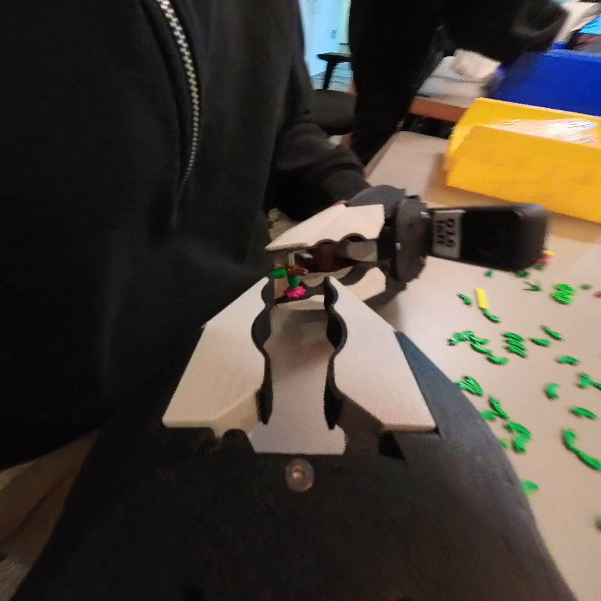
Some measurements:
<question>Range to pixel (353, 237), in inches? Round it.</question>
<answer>About 8 inches.</answer>
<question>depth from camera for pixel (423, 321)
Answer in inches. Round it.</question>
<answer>About 10 inches.</answer>
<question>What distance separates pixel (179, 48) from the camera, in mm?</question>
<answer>About 108 millimetres.</answer>
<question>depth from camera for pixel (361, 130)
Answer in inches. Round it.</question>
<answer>About 34 inches.</answer>
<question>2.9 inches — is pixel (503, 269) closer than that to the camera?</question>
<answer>No.</answer>
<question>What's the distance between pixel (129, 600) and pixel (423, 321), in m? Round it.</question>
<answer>About 0.28 metres.</answer>
